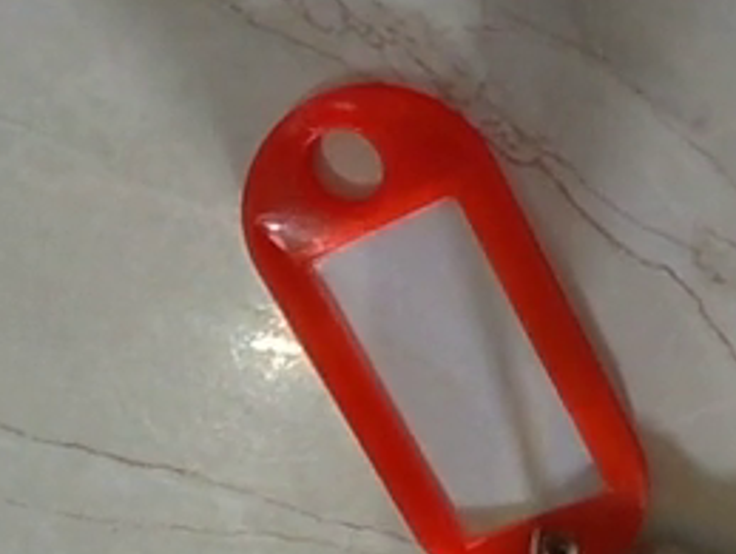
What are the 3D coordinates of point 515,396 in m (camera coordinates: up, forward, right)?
(-0.010, 0.096, 0.013)

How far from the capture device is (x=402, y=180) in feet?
0.296

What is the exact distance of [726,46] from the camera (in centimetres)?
8.0

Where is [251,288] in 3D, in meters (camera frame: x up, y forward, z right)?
(-0.001, 0.099, -0.010)

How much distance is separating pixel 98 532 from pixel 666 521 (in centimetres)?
5.5

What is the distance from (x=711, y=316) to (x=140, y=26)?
0.052 meters

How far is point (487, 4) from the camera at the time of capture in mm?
84

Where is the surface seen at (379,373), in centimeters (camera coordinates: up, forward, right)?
(-0.8, 9.9, 0.1)

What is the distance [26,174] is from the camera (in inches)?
3.92

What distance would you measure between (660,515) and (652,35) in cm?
4.3

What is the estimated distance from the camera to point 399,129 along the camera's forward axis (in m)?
0.089

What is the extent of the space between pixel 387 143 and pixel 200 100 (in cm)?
1.6

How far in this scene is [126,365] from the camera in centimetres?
10.5

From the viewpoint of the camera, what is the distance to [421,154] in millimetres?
89

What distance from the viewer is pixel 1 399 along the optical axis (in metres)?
0.110

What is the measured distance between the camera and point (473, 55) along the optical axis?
0.281ft

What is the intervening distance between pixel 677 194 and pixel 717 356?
0.57 inches

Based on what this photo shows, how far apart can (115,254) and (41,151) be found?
0.011 meters
